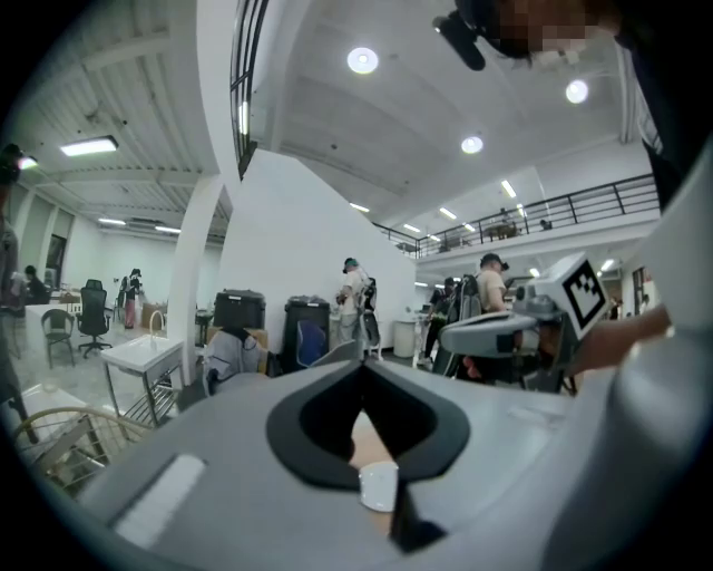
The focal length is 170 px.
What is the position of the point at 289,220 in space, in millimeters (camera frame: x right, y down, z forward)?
(-1164, -998, 2636)

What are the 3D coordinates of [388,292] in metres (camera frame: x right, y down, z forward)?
(0.647, 0.289, 3.548)

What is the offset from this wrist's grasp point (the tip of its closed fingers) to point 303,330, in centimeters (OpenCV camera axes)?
(-54.6, 45.6, 146.6)

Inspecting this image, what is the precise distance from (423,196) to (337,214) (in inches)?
210.87

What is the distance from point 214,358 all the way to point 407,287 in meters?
3.691

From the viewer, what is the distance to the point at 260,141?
164.83 inches

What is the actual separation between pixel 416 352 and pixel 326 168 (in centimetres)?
686.4

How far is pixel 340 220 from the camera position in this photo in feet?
10.237

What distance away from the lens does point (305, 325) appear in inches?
65.42

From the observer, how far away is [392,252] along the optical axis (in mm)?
3744

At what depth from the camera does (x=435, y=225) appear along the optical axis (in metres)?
8.630

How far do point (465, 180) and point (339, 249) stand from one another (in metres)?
5.810

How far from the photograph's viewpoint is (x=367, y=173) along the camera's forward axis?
5951mm

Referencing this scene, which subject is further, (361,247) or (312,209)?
(361,247)

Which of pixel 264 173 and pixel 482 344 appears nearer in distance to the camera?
pixel 482 344

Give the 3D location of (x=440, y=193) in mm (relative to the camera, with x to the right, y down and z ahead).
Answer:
(3403, -3540, 6085)

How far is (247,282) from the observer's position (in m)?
2.276

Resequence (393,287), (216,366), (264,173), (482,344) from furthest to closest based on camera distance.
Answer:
(393,287) → (264,173) → (216,366) → (482,344)

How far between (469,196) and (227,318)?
8.577 metres

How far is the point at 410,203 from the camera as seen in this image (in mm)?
7197

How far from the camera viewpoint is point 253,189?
2354 mm

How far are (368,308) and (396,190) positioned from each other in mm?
6311

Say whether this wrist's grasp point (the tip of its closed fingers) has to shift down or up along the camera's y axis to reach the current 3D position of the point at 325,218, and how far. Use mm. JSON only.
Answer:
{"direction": "up", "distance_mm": 1187}

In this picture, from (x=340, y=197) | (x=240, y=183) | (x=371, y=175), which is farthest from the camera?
(x=371, y=175)

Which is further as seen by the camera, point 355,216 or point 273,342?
point 355,216

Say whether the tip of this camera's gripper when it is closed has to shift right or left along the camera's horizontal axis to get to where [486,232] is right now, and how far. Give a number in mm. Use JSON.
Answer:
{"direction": "right", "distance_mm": 4139}

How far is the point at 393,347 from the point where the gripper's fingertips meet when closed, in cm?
380.3
